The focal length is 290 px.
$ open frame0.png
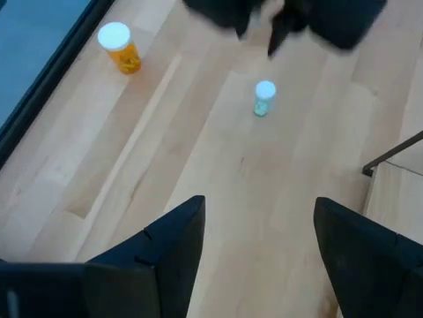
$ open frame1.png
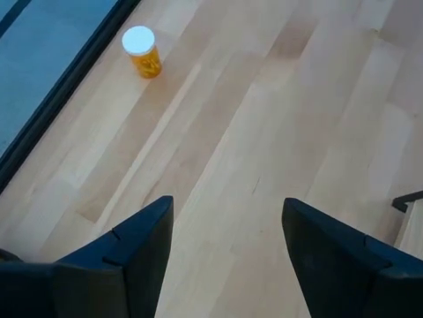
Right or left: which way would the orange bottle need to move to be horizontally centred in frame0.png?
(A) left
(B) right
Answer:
B
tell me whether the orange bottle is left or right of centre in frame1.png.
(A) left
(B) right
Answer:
A
